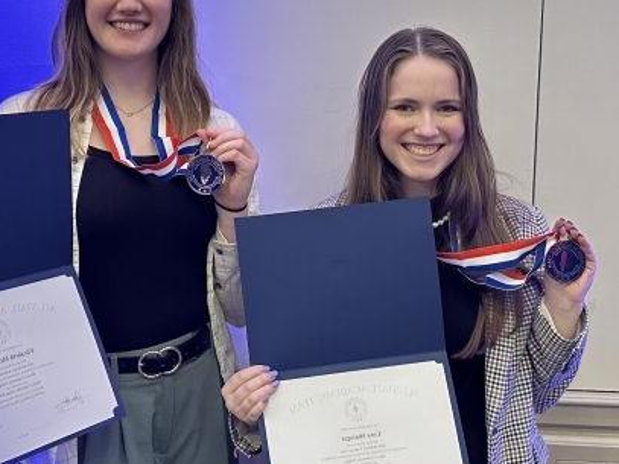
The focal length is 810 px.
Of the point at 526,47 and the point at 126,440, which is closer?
the point at 126,440

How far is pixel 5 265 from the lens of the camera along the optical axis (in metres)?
1.24

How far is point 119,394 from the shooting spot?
1299 mm

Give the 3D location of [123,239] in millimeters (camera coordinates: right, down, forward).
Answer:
(-321, 13, 1386)

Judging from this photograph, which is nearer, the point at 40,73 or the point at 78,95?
the point at 78,95

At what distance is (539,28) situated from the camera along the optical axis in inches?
78.0

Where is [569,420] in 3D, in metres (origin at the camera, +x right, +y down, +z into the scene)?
(0.66, 0.48, 2.10)

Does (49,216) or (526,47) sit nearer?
(49,216)

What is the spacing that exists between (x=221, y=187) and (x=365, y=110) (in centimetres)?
31

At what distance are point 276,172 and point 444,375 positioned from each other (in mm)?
973

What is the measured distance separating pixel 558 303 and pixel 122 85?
2.89 ft

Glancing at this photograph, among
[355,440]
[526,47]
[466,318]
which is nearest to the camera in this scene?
[355,440]

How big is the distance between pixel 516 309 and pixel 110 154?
753 millimetres

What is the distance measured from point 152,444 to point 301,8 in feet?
3.74

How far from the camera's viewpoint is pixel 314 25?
2.02 metres

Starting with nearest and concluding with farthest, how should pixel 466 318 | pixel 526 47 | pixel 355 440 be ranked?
pixel 355 440 < pixel 466 318 < pixel 526 47

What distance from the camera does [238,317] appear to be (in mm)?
1554

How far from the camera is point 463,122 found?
1435 millimetres

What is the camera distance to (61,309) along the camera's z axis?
1.25 m

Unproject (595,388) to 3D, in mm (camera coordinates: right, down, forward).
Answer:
(727, 399, 2116)

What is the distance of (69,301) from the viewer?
1.26m

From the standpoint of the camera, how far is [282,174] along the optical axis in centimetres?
208

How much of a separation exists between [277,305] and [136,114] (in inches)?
20.7
